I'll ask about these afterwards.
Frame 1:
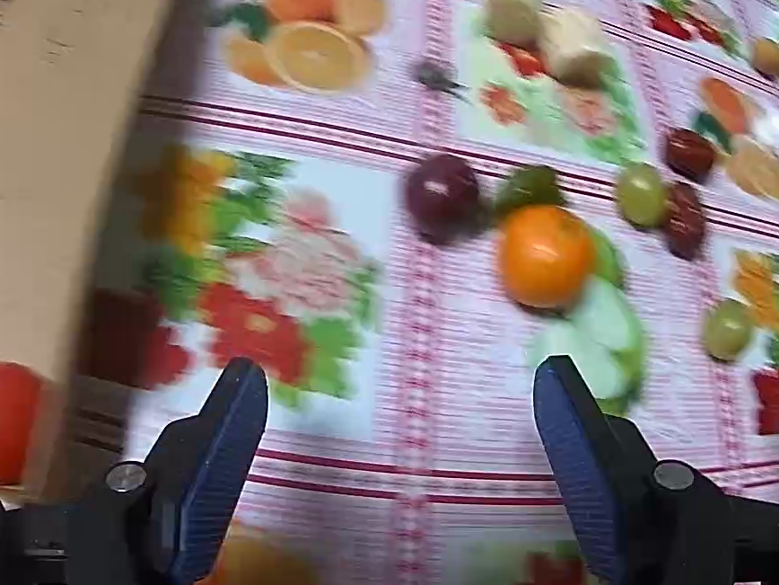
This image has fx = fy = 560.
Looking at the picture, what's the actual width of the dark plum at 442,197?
2.7 cm
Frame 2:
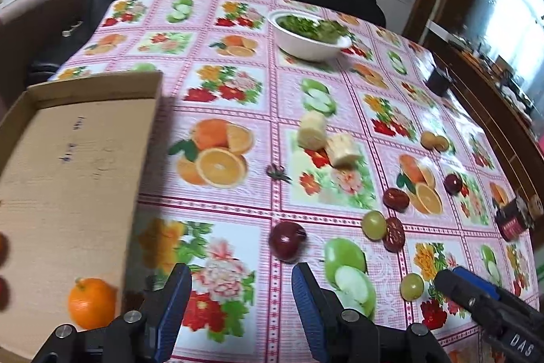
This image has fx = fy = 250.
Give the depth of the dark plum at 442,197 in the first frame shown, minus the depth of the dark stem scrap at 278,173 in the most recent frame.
-4.2 cm
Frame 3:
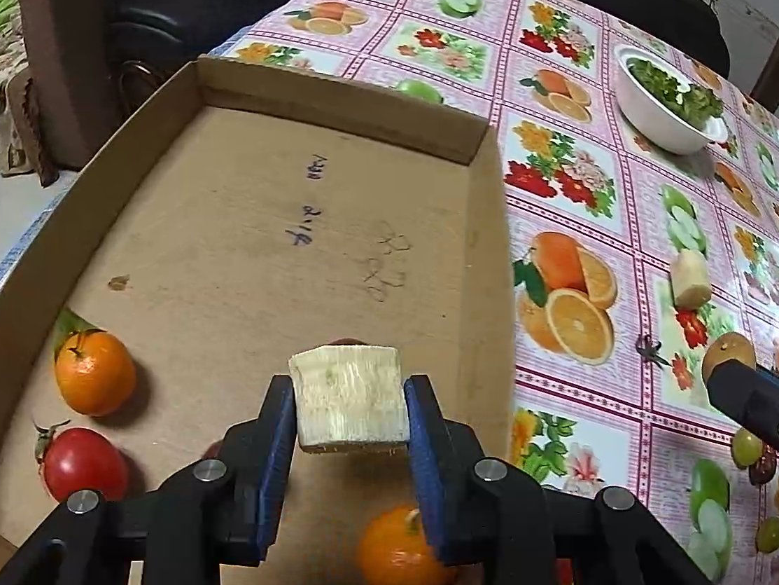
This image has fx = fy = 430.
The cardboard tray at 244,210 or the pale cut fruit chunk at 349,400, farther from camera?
The cardboard tray
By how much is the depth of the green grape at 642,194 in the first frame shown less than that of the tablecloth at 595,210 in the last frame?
6.5 cm
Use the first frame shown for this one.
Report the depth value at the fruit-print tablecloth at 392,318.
17.5 cm
